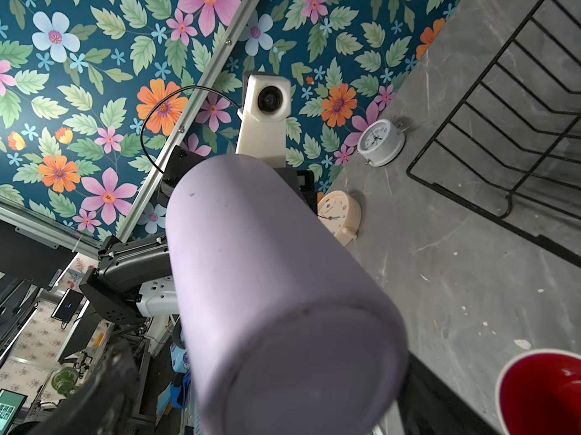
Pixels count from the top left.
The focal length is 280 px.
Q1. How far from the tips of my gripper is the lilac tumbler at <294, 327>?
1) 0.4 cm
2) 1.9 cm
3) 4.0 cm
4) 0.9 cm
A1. 3

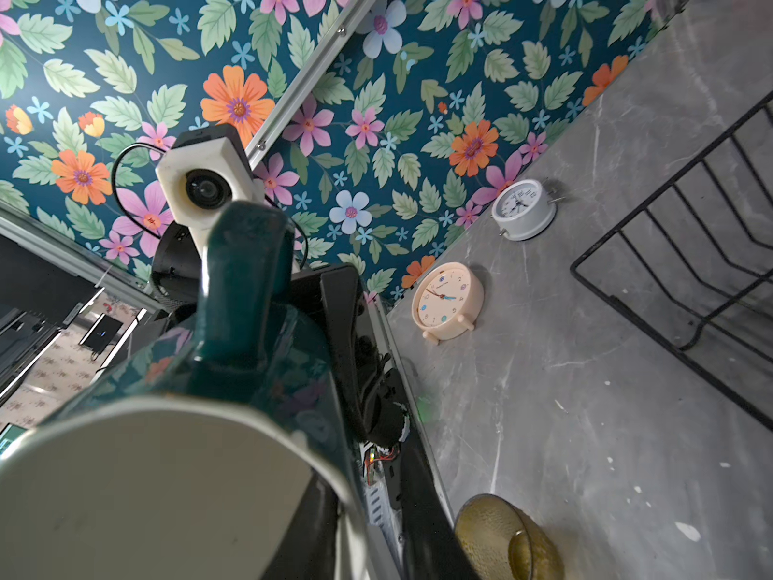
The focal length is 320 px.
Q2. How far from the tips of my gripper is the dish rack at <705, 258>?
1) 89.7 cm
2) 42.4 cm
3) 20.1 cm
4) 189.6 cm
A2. 2

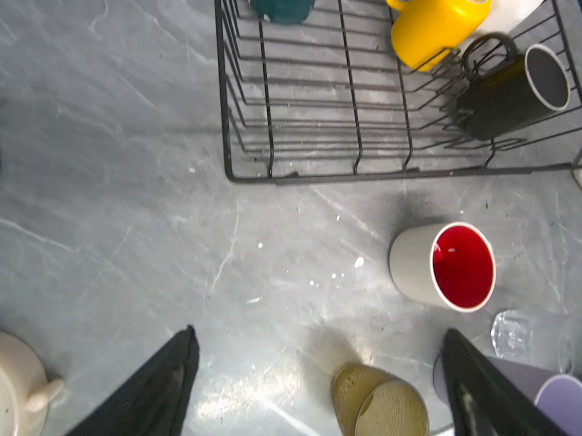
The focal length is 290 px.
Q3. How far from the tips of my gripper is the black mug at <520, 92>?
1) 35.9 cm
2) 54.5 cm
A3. 1

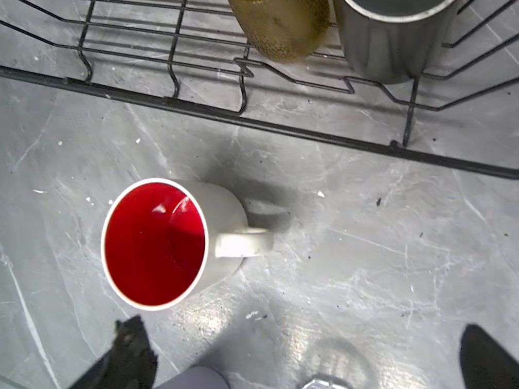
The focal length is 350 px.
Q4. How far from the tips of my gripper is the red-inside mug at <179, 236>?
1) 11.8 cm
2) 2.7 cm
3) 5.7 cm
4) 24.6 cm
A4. 4

